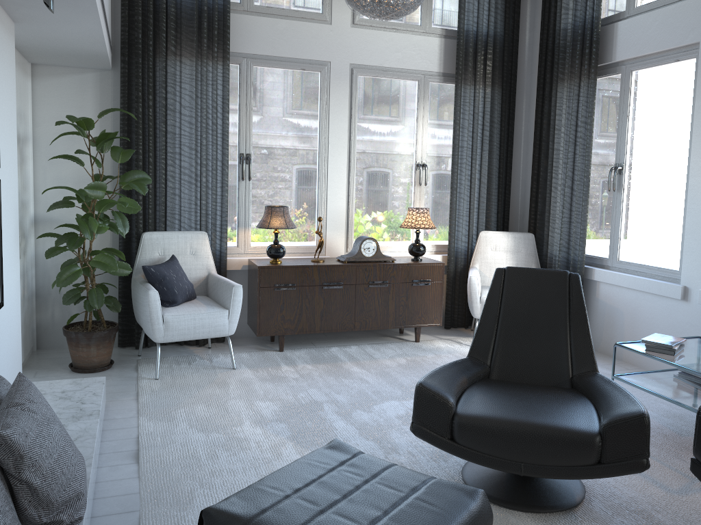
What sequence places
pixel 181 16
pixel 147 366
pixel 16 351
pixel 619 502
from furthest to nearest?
1. pixel 181 16
2. pixel 147 366
3. pixel 16 351
4. pixel 619 502

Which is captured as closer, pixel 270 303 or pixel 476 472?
pixel 476 472

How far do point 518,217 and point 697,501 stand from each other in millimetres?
3175

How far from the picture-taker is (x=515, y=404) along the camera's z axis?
7.51 ft

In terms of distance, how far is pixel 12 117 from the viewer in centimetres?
281

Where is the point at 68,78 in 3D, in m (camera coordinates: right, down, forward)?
(-1.86, -1.05, 4.00)

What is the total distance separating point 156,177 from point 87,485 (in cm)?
251

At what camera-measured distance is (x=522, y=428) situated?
83.9 inches

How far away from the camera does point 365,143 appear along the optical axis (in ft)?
15.6

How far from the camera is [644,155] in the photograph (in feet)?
13.5

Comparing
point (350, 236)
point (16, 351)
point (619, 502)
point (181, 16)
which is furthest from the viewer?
point (350, 236)

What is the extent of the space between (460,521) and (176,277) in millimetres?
2685

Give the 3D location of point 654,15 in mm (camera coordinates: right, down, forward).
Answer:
(1979, -1451, 3944)

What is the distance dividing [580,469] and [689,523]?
490 mm

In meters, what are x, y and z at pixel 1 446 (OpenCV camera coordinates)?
(-0.93, 0.56, 1.63)

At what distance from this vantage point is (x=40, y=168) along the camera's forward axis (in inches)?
157

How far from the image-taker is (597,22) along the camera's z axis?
14.1 feet

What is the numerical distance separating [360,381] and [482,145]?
232 centimetres

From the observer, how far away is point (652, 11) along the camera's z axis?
13.0 feet

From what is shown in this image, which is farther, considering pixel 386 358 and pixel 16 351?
pixel 386 358

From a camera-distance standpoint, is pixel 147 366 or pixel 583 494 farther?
pixel 147 366

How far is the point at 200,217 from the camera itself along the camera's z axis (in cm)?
419

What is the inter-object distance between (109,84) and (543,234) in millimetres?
3434
